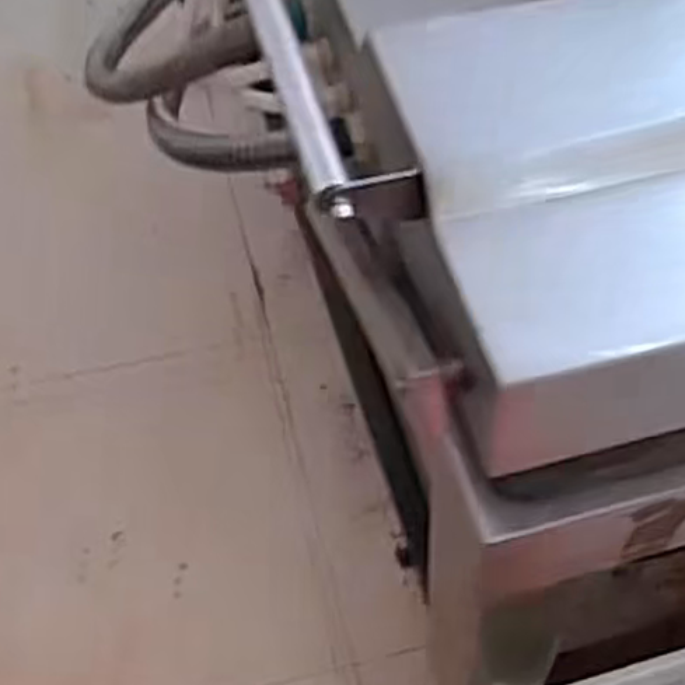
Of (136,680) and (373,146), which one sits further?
(136,680)

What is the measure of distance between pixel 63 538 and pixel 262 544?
29.9 centimetres

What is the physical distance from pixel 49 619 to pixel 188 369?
1.611ft

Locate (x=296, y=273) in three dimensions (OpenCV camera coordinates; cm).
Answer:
(-7.5, -11.1, 187.2)

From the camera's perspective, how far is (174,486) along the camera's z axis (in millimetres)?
1642

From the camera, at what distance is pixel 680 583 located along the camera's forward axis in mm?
1462

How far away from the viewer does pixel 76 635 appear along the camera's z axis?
4.934 ft

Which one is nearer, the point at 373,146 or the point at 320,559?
the point at 373,146

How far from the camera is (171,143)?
896mm

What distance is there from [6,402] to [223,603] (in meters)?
0.53

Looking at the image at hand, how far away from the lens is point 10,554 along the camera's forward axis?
5.158 feet

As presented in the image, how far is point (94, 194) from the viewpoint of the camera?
7.044 feet

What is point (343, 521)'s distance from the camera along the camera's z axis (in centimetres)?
155.7

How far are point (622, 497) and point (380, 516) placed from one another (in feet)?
2.85

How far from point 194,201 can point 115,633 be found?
0.91 meters

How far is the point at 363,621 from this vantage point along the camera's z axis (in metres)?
1.46

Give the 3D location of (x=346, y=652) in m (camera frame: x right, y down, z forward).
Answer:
(0.003, 0.450, 1.439)

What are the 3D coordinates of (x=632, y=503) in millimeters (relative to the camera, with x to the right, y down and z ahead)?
(209, 115, 707)

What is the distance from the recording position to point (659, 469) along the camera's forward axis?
0.70 metres

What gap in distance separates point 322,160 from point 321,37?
0.796 ft
